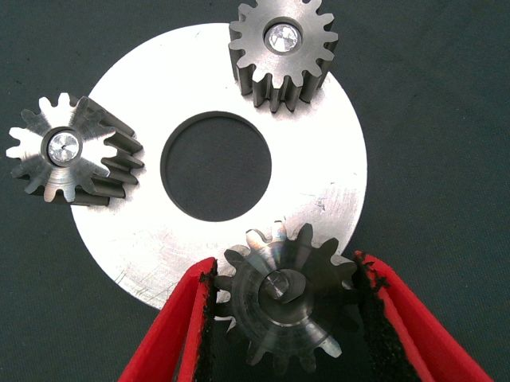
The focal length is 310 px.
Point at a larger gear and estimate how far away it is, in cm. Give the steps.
Position in the image: (282, 45)
Opposite edges: (230, 56), (333, 56)
Size in the image = 333 - 230 = 103 px
Real size ≈ 4.1 cm
Distance from the camera = focal length * real size / size in the image = 310 * 4.1 / 103 = 12.3 cm
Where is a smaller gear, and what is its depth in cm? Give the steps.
Position in the image: (75, 150)
Opposite edges: (71, 202), (79, 99)
Size in the image = sqrt((79 - 71)^2 + (202 - 99)^2) = 103 px
Real size ≈ 4.1 cm
Distance from the camera = focal length * real size / size in the image = 310 * 4.1 / 103 = 12.3 cm
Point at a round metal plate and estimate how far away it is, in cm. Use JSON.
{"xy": [174, 79], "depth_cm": 14.6}
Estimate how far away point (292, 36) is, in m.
0.121
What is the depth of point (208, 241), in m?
0.140
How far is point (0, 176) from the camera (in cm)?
15.0
